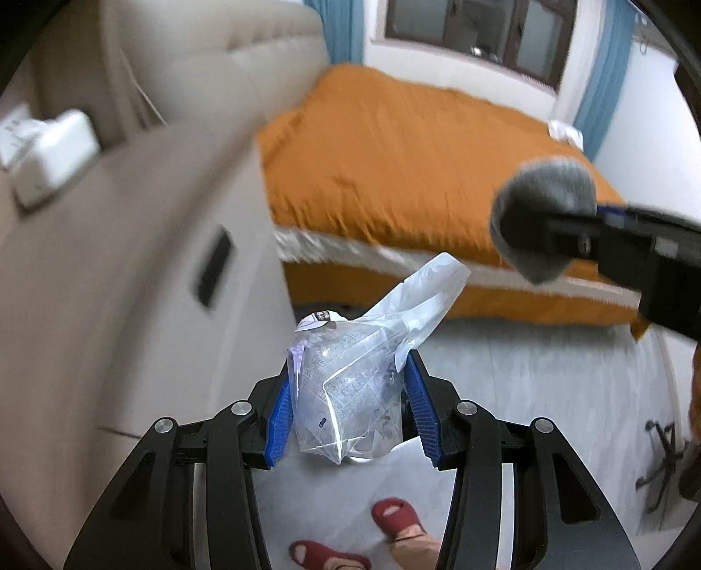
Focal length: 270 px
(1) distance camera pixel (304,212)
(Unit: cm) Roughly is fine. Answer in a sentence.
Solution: The range from the camera to pixel (304,212) is 59 cm.
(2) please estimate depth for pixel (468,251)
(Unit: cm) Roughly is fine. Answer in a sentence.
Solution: The camera sees pixel (468,251) at a depth of 61 cm.
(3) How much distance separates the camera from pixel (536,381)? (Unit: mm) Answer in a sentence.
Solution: The distance between the lens and pixel (536,381) is 845 mm.
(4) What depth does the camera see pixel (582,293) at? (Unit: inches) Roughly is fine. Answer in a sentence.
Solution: Pixel (582,293) sits 27 in from the camera.
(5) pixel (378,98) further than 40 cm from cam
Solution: Yes.
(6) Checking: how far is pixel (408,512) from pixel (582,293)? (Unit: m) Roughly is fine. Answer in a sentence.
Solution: Pixel (408,512) and pixel (582,293) sit about 0.91 m from each other.
